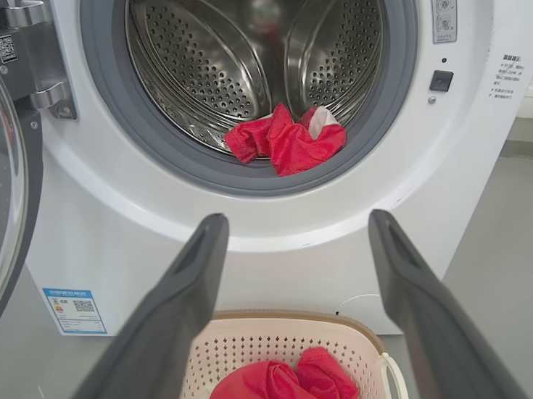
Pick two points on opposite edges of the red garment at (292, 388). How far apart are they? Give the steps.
Real size ≈ 19.4 cm
Edges: (215, 388), (357, 388)
Size in the image = 357 - 215 = 142 px
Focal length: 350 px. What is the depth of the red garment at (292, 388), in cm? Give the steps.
Depth = focal length * real size / size in the image = 350 * 19.4 / 142 = 47.8 cm
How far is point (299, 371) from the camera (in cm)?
50.5
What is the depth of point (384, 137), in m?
0.412
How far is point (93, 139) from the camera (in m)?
0.379
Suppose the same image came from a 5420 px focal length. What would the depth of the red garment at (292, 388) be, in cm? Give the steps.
Depth = focal length * real size / size in the image = 5420 * 19.4 / 142 = 740.5 cm
